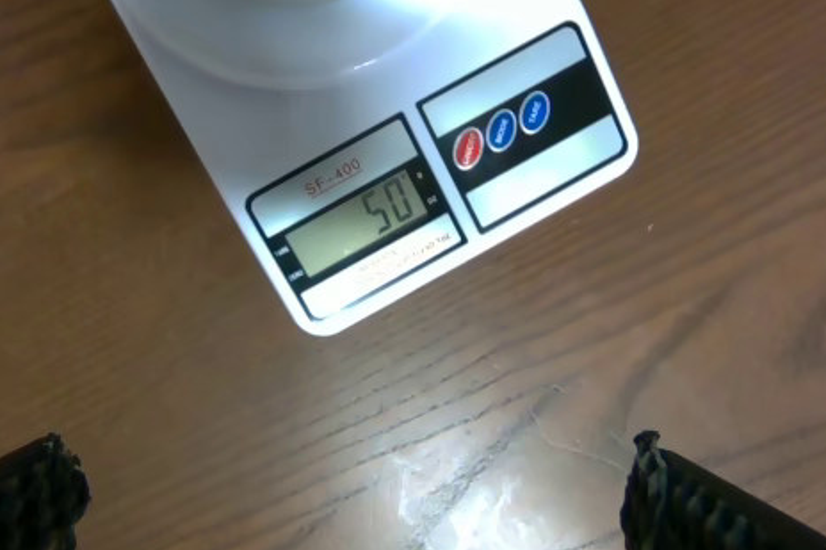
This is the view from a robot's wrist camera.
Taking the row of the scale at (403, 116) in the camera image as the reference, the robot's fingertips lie below it.
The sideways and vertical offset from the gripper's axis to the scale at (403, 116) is 17 mm to the right and 32 mm up.
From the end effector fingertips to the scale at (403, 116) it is 152 mm.
